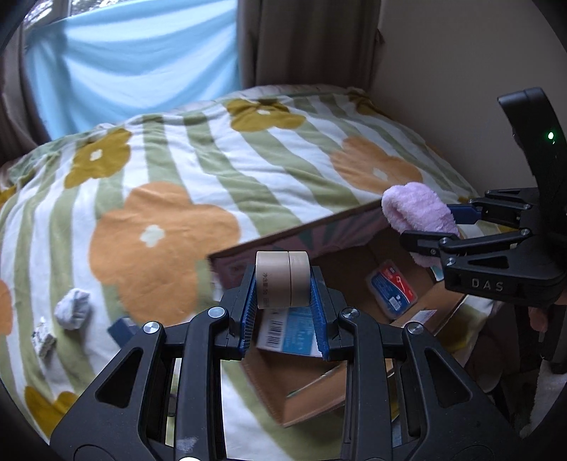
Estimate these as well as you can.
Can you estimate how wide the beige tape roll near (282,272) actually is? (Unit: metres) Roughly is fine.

Around 0.03 metres, I'd say.

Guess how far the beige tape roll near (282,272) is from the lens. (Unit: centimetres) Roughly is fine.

It's roughly 11 centimetres from the lens.

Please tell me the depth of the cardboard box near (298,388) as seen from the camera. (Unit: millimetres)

The depth is 200 millimetres.

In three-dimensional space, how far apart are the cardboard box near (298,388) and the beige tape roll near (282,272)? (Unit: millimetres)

Just about 197 millimetres.

